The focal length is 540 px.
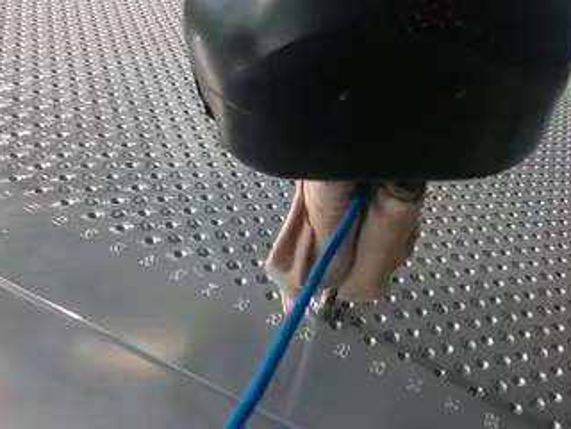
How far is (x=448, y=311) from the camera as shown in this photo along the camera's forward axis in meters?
0.317

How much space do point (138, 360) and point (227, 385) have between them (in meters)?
0.043

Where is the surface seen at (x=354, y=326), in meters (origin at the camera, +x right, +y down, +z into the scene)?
(0.038, 0.061, 0.294)

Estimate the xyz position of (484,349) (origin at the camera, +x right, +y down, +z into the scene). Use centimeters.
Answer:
(11.1, 7.5, 29.5)

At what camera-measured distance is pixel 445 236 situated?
1.255 ft

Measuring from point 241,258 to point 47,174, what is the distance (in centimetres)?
14.1

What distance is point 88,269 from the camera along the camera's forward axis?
0.971 ft

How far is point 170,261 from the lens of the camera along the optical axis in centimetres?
31.2

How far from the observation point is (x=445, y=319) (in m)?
0.310

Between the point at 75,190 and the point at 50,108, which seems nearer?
the point at 75,190

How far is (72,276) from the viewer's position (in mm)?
290

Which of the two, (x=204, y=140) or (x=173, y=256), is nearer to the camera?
(x=173, y=256)

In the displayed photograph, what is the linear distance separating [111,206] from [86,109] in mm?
133

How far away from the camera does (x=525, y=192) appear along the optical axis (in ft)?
1.537

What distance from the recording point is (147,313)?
277 mm

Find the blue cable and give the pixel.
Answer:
(295,313)

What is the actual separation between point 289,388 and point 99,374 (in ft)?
0.279

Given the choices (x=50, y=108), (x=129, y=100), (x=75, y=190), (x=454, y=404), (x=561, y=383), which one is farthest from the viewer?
(x=129, y=100)
